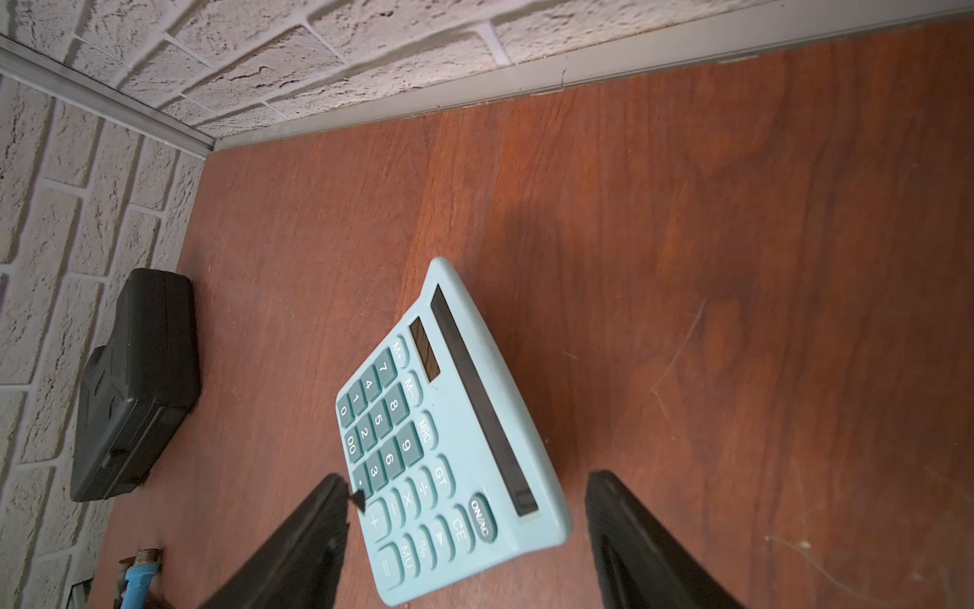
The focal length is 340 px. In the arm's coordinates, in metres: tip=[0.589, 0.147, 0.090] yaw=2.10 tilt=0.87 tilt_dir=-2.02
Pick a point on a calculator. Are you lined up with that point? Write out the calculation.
Calculator: pixel (451, 470)
Going straight down, the gripper lands at: (567, 450)
Offset right in the image ≈ -0.029 m
Offset up in the image ≈ -0.004 m
Image right, in the arm's axes = (cos(yaw), sin(yaw)) = (cos(2.10), sin(2.10)) = (-0.505, 0.863)
Image up, in the arm's axes = (-sin(yaw), cos(yaw)) = (-0.863, -0.505)
Move = offset right · image right + offset up · image up = -0.029 · (-0.505, 0.863) + (-0.004) · (-0.863, -0.505) = (0.018, -0.023) m
New position = tip + move = (0.589, 0.147) + (0.018, -0.023) = (0.607, 0.124) m
Length of the move = √(0.018² + (-0.023)²) = 0.029 m
Lined up (within 0.02 m)? 0.029 ≥ 0.02, so no
